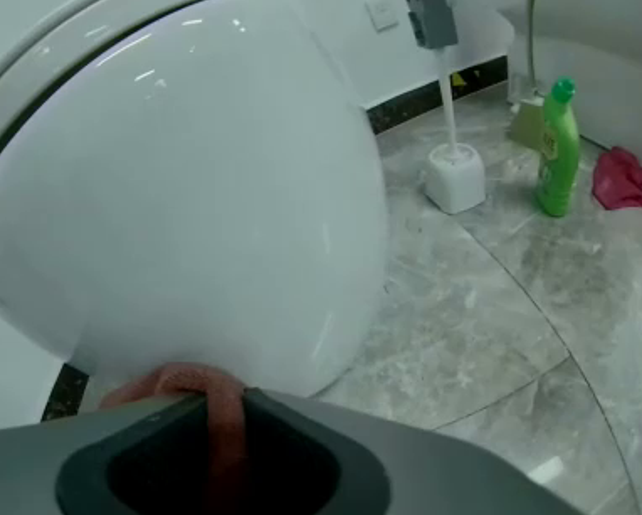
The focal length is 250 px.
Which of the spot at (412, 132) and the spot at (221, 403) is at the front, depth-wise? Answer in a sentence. In this photo, of the spot at (412, 132) and the spot at (221, 403), the one closer to the camera is the spot at (221, 403).
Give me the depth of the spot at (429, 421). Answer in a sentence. The z-distance from the camera to the spot at (429, 421) is 0.295 metres.
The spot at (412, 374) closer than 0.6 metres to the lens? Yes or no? Yes
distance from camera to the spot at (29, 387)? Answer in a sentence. In camera coordinates, the spot at (29, 387) has a depth of 0.301 metres.
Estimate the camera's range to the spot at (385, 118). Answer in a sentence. From where the picture was taken, the spot at (385, 118) is about 0.843 metres away.
